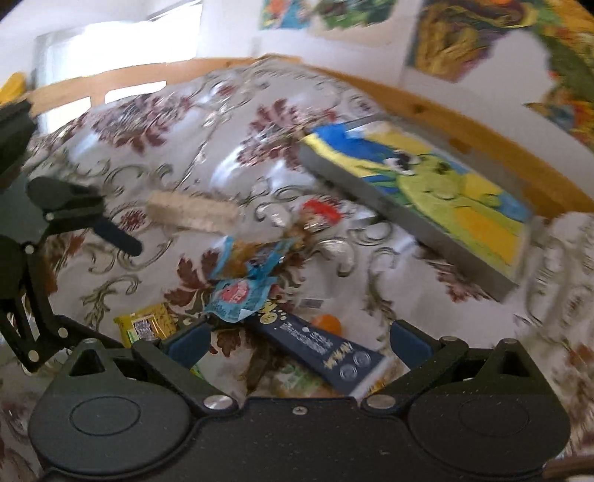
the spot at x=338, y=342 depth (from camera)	20.4cm.
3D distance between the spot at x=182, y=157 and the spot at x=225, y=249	19.7cm.
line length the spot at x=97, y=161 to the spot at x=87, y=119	11.3cm.
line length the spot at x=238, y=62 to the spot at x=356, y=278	63.9cm.
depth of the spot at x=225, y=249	32.5cm.
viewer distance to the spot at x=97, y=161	31.0cm.
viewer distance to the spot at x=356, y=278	29.8cm.
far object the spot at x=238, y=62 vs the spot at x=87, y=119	The spot at x=238, y=62.
